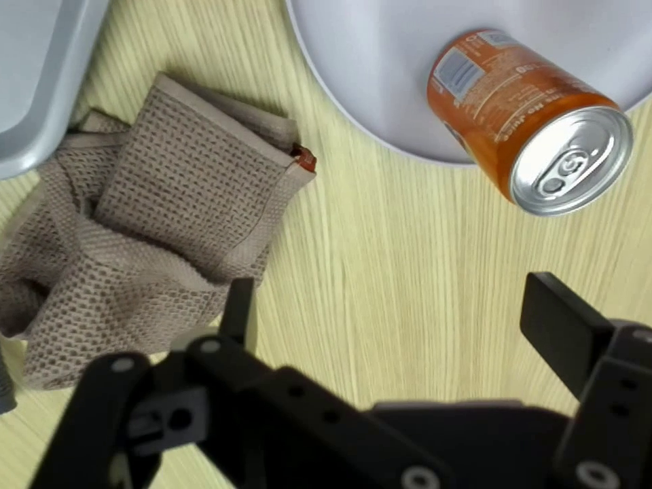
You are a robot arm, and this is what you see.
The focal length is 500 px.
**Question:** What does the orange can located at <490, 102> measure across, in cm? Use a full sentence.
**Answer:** The orange can located at <490, 102> is approximately 5.6 cm in width.

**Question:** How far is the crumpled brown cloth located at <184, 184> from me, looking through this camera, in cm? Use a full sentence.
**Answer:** The z-distance from the camera to the crumpled brown cloth located at <184, 184> is 26.5 cm.

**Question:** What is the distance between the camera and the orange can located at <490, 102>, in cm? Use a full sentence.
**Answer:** Relative to the camera, the orange can located at <490, 102> sits at a depth of 22.8 cm.

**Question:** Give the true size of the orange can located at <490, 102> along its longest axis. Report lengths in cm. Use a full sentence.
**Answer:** The longest measurement of the orange can located at <490, 102> is around 11.1 cm.

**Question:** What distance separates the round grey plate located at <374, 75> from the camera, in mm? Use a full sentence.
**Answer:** The round grey plate located at <374, 75> lies at roughly 279 mm from the camera.

